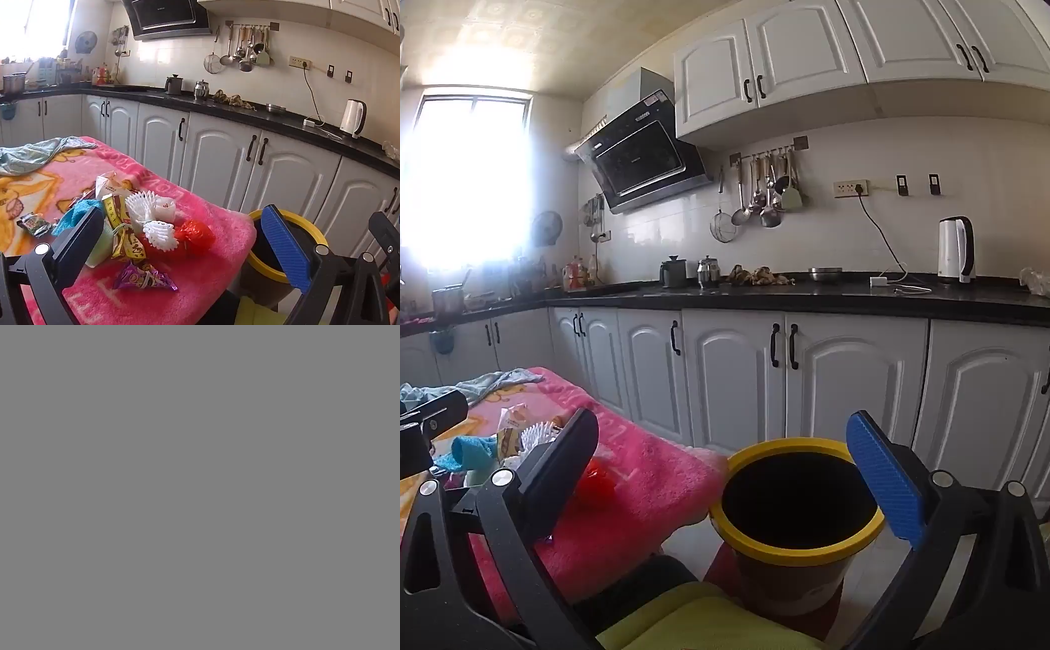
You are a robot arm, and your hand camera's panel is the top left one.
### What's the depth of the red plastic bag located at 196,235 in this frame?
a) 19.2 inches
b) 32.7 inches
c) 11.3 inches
c

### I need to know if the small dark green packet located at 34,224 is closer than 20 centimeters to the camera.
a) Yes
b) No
b

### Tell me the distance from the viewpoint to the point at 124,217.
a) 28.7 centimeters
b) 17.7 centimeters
a

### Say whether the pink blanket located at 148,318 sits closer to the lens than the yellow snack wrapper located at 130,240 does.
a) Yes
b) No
a

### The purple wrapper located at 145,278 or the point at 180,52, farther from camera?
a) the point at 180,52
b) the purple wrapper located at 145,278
a

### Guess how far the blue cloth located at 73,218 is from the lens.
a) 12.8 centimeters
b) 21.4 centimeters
b

